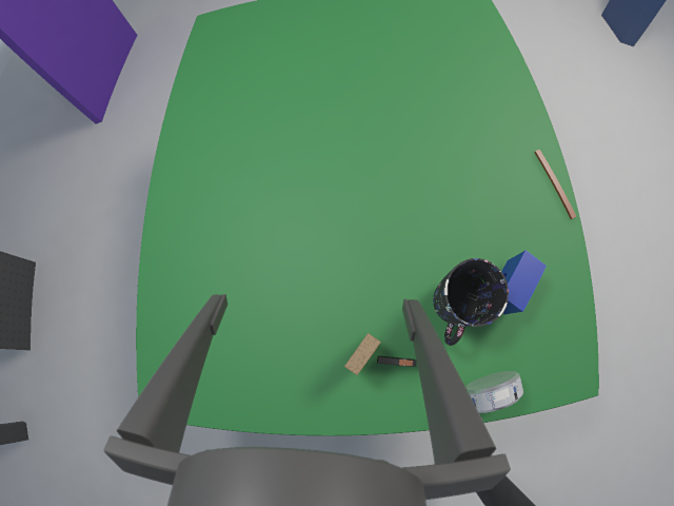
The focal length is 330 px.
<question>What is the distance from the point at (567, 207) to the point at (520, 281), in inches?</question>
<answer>8.5 inches</answer>
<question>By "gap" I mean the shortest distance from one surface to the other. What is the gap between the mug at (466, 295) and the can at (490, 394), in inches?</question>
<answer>2.8 inches</answer>
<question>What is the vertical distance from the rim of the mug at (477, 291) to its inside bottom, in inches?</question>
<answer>4.0 inches</answer>
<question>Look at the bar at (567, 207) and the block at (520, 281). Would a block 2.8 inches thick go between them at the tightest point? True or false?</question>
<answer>true</answer>
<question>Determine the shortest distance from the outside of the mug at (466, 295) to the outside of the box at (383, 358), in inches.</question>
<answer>1.9 inches</answer>
